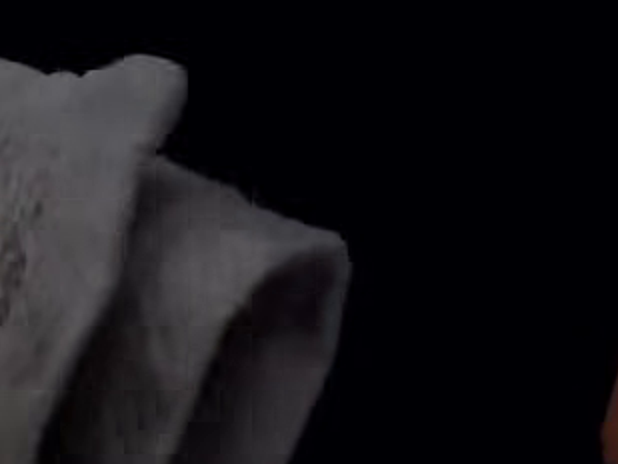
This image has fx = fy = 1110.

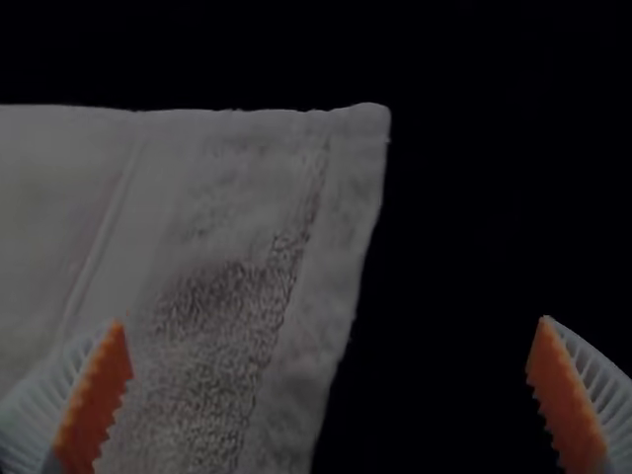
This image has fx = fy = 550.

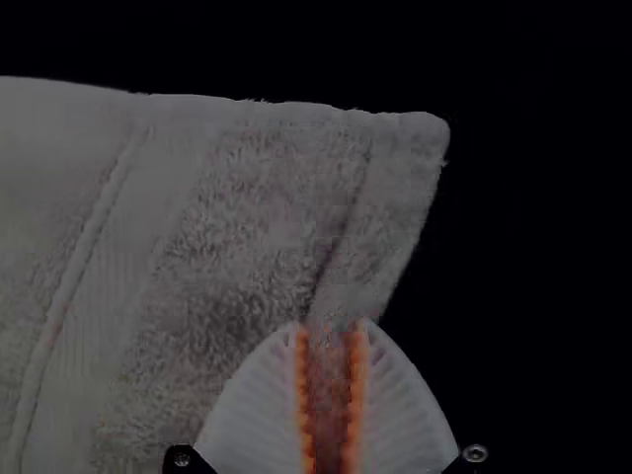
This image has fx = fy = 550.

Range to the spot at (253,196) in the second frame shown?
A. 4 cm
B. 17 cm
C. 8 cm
B
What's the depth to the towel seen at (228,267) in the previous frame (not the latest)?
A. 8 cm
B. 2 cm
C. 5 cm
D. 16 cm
D
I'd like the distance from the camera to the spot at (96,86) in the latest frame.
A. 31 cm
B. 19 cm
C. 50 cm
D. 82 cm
B
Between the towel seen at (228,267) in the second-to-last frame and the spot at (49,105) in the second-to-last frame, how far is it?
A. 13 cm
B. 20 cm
A
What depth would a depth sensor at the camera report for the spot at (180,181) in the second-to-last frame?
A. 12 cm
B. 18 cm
B
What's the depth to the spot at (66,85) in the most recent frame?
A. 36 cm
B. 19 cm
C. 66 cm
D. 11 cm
B
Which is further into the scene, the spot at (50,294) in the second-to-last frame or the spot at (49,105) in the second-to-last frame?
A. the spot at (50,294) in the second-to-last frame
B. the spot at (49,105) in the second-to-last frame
B
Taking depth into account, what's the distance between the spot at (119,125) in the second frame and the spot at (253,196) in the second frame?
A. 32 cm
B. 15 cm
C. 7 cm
C
